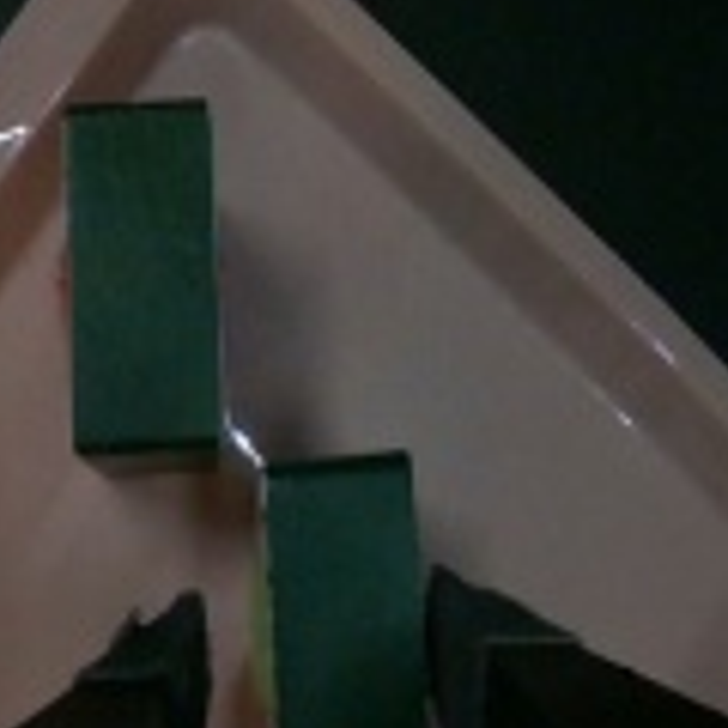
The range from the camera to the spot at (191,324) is 13.3 cm.
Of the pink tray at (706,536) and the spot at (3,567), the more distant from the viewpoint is the pink tray at (706,536).
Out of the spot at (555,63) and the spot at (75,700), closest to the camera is the spot at (75,700).
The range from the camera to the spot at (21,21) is 16.2 cm.
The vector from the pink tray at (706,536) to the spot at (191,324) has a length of 11.0 cm.
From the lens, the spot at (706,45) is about 20.0 cm away.
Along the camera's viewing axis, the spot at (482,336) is 18.4 cm out.
